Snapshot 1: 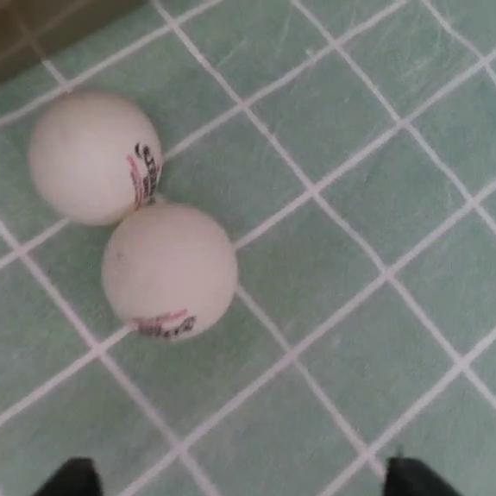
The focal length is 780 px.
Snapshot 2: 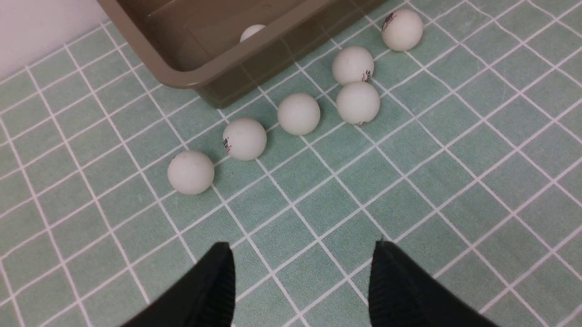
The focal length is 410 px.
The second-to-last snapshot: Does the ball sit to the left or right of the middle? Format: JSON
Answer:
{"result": "left"}
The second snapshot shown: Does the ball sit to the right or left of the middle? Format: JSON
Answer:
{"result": "left"}
